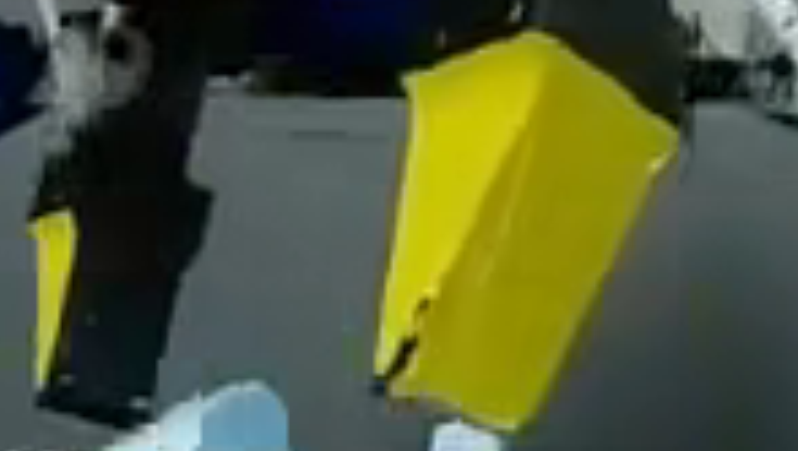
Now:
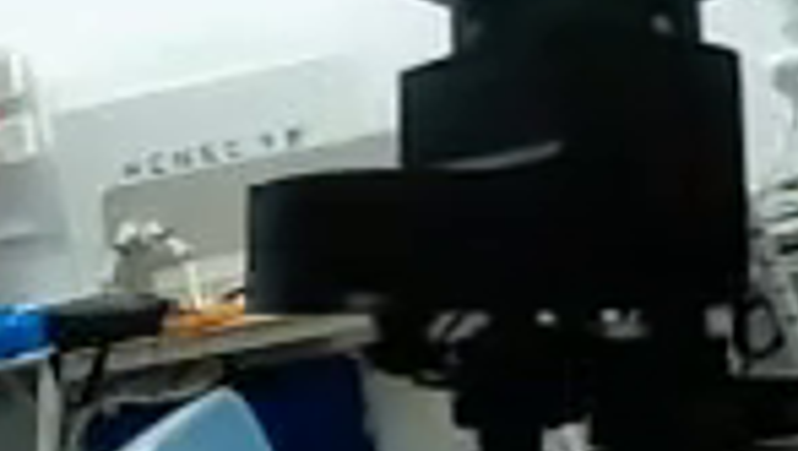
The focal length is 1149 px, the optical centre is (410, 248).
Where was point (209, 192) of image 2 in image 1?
out of view
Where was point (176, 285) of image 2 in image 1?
out of view
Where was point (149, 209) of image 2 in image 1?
out of view
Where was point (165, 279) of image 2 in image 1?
out of view
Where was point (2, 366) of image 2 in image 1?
out of view
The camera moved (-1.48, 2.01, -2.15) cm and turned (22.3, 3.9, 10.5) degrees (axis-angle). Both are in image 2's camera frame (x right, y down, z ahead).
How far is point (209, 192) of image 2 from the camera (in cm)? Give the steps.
Same point in image 1: out of view, so can't triangulate
Depth: about 314.6 cm
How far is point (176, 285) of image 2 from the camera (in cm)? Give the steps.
Same point in image 1: out of view, so can't triangulate
Depth: about 305.5 cm
